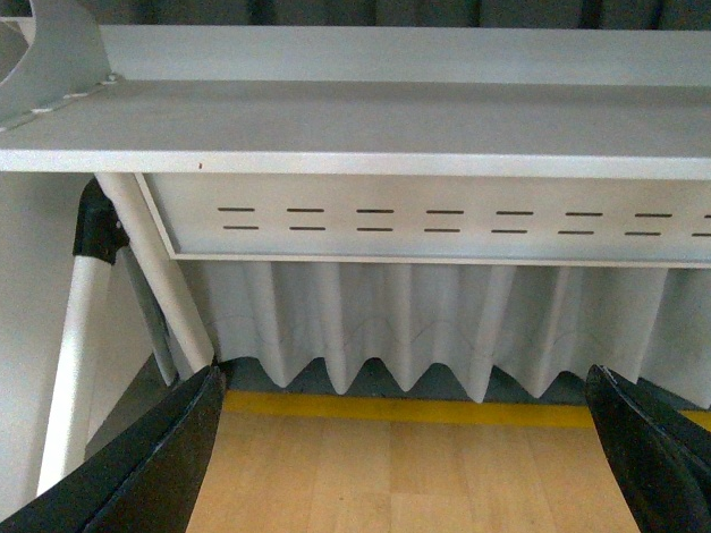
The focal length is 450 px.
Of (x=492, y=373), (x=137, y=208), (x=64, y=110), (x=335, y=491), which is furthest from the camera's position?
(x=492, y=373)

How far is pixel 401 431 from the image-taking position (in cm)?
74.6

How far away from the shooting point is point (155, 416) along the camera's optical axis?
8.1 cm

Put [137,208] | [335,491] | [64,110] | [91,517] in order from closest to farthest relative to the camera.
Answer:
[91,517], [64,110], [137,208], [335,491]

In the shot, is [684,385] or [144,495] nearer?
[144,495]

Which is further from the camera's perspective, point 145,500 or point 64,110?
point 64,110

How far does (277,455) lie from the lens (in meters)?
0.718

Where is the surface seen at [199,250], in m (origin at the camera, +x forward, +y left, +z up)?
(0.596, 0.206, 0.022)

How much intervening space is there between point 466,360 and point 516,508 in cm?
23.1

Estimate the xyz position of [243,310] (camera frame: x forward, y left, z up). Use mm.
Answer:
(750, 186, -72)

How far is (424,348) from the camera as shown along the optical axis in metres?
0.769

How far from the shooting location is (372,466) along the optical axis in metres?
0.708

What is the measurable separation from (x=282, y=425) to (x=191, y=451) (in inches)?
27.98

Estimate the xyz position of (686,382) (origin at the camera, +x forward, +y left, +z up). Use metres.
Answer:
(0.599, -0.446, -0.156)

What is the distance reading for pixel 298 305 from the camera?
746 mm

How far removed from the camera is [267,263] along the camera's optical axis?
0.647 metres

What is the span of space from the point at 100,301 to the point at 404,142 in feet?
1.170

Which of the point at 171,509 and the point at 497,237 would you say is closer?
the point at 171,509

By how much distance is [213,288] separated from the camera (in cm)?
71.8

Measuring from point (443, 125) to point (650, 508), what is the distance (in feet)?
1.261

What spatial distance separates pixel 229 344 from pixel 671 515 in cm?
77.1

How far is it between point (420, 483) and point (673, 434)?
687mm

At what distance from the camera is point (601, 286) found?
2.203 ft
